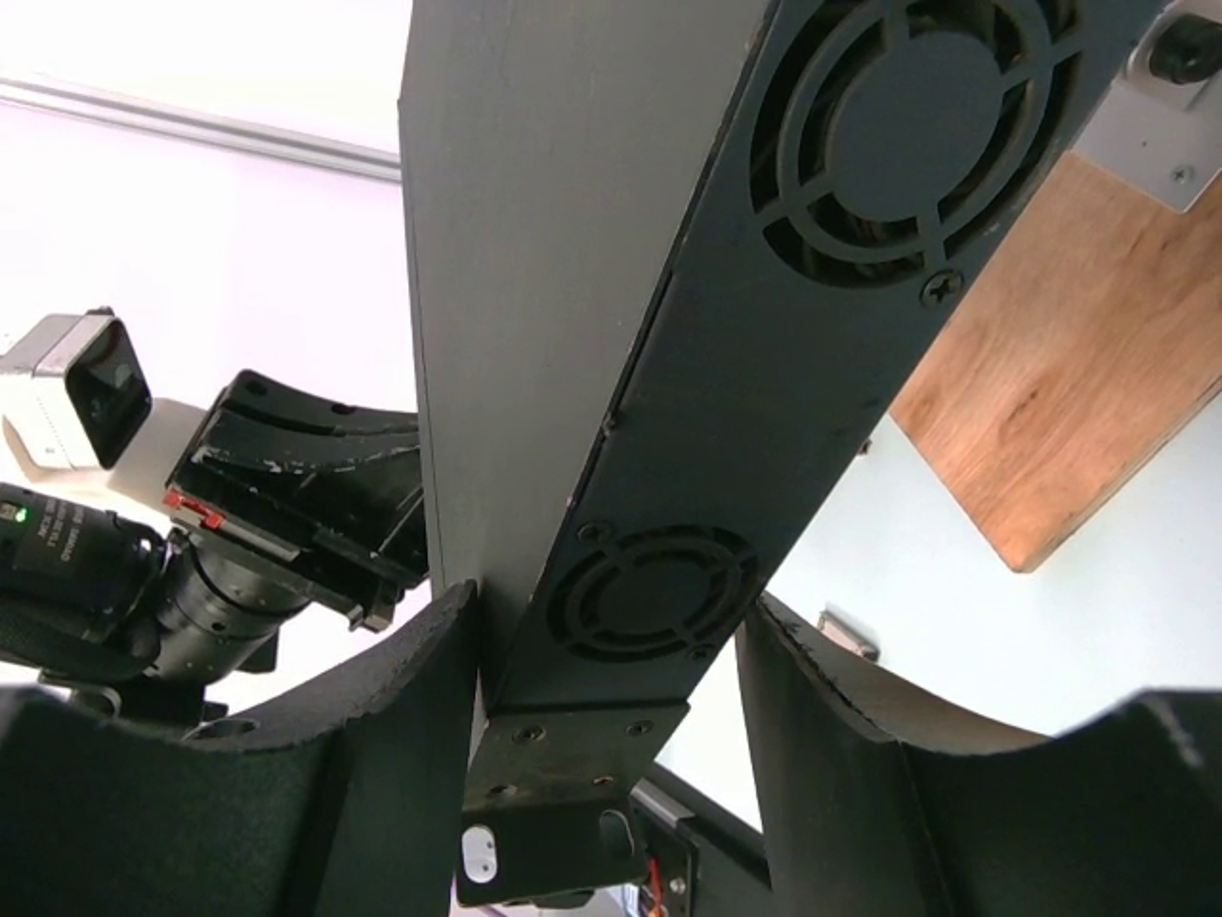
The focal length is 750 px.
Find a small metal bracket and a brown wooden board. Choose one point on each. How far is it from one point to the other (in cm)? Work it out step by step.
Small metal bracket: at (1156, 128), depth ≈ 33.0 cm
Brown wooden board: at (1079, 352), depth ≈ 36.0 cm
Offset across the image ≈ 9.7 cm
Depth offset = 36.0 − 33.0 = 3.0 cm
Total distance = √(offset across the image² + depth offset²) = √(9.7² + 3.0²) = 10.2 cm
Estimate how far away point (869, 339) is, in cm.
10.0
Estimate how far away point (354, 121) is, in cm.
87.8
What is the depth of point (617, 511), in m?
0.11
